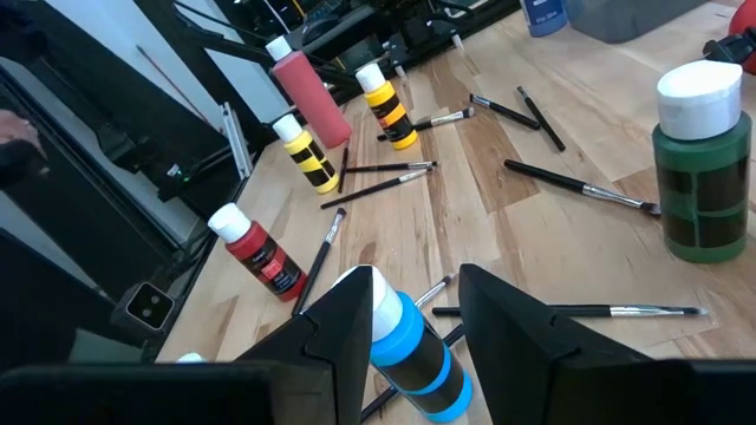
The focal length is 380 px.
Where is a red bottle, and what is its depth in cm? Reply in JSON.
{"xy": [295, 74], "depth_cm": 51.4}
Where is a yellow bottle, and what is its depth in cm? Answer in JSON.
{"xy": [382, 98], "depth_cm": 42.8}
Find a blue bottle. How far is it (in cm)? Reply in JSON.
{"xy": [541, 27], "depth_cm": 50.2}
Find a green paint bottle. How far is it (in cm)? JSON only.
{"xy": [702, 131], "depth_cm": 15.6}
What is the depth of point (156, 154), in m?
0.810
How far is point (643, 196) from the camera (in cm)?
24.8
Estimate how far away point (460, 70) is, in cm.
56.3
